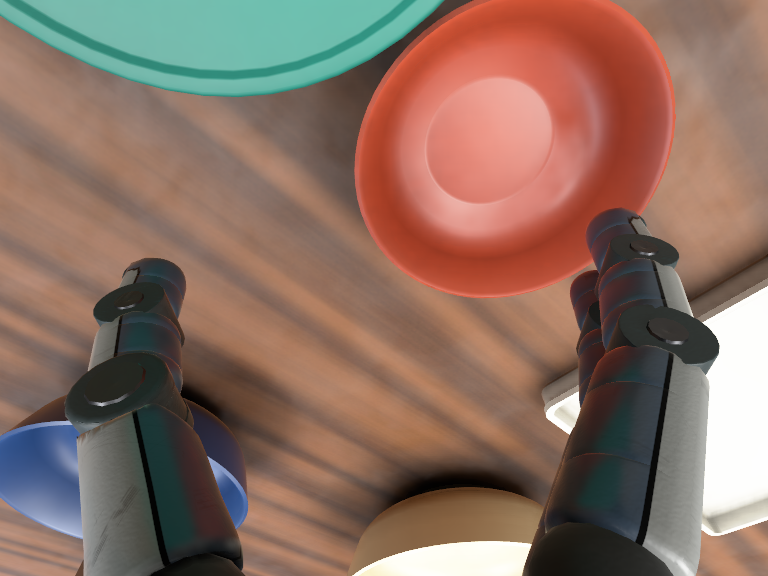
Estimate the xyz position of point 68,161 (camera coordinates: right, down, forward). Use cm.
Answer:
(-14.0, -5.6, 18.5)

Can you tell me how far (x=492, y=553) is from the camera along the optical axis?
1.304ft

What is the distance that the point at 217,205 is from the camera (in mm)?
198

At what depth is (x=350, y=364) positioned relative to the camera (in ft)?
0.864

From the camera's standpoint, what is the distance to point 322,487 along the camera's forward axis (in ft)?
1.152

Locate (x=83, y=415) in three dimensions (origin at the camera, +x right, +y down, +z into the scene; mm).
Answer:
(-51, 22, 71)

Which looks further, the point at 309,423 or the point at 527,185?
the point at 309,423

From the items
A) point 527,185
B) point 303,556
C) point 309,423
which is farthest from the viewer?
point 303,556

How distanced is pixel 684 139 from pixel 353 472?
1.010 feet

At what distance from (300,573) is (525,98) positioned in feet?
1.671

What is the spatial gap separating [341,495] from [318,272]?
233 mm

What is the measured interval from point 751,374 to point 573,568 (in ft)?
1.021

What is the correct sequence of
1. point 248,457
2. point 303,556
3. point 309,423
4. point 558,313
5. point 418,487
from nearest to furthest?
point 558,313
point 309,423
point 248,457
point 418,487
point 303,556

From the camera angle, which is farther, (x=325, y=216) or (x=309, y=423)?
(x=309, y=423)

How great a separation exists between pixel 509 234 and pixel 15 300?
0.876ft

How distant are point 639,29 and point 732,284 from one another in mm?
164

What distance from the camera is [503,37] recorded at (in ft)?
0.481

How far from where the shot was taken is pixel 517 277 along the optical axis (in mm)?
182

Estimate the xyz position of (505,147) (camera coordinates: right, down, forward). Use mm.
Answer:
(51, -59, 176)

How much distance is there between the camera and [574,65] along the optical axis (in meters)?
0.152

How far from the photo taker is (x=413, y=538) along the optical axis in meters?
0.283

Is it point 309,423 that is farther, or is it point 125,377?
point 309,423

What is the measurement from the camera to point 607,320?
80 millimetres
